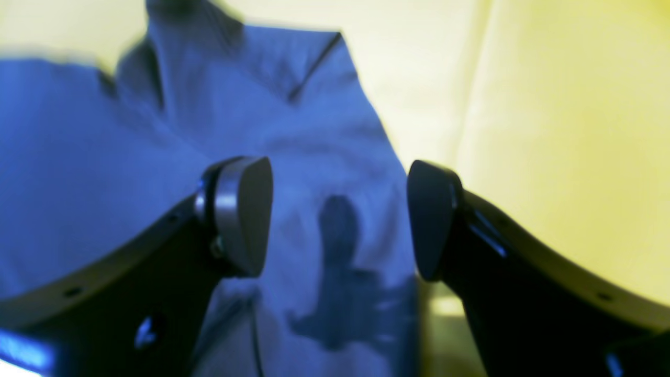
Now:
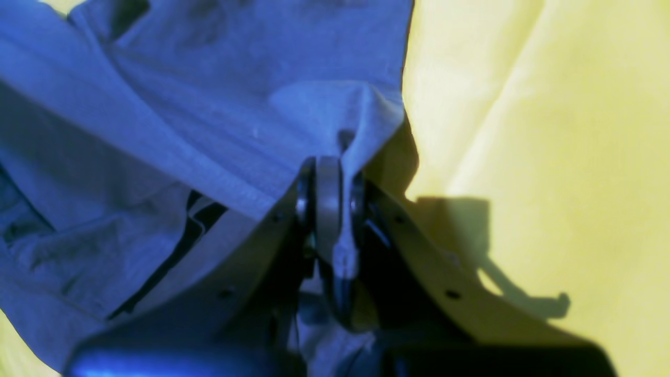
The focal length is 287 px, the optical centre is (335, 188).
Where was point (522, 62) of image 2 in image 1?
[476, 94]
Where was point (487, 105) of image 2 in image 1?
[457, 134]
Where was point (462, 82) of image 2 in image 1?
[431, 119]
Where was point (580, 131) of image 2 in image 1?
[542, 140]
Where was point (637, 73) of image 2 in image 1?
[574, 84]
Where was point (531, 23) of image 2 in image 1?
[475, 64]
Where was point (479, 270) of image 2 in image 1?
hidden
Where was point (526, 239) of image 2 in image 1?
hidden
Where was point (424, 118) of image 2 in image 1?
[406, 154]
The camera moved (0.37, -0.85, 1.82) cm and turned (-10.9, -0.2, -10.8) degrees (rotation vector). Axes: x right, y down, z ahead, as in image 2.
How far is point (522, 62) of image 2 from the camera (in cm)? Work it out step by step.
Same point in image 1: (476, 94)
Lens distortion: small
With the camera's turn undone = (476, 94) rotated by (10.9, 0.2, 10.8) degrees = (510, 61)
Parallax in x = 510 − 522 = -12 px
Pixels from centre = 510 − 335 = 175 px
Depth = (focal length × move right − pixels from centre × move ahead) / parallax = (287 × 0.37 − 175 × 1.82) / (-12) = (106.19 − 318.5) / (-12) = -212.31 / (-12) = 17.7 cm
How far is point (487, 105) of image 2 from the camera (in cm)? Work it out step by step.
Same point in image 1: (457, 134)
Lens distortion: small
With the camera's turn undone = (457, 134) rotated by (10.9, 0.2, 10.8) degrees = (478, 101)
Parallax in x = 478 − 487 = -9 px, too small to triangulate
Depth by eye ≈ 17.4 cm
